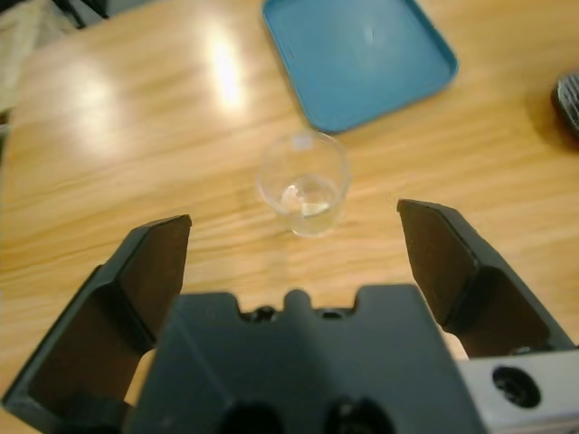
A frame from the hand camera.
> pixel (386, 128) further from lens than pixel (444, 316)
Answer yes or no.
yes
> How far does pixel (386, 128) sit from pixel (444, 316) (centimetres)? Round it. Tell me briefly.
Between pixel (444, 316) and pixel (386, 128), the distance is 25 centimeters.
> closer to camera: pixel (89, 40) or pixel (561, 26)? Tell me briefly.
Out of pixel (89, 40) and pixel (561, 26), closest to the camera is pixel (561, 26).
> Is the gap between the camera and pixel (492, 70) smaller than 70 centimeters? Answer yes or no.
yes
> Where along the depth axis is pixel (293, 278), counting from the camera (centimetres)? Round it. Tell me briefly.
The z-distance from the camera to pixel (293, 278) is 27 centimeters.
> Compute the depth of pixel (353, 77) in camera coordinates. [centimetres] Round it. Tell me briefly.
Pixel (353, 77) appears at a camera distance of 31 centimeters.
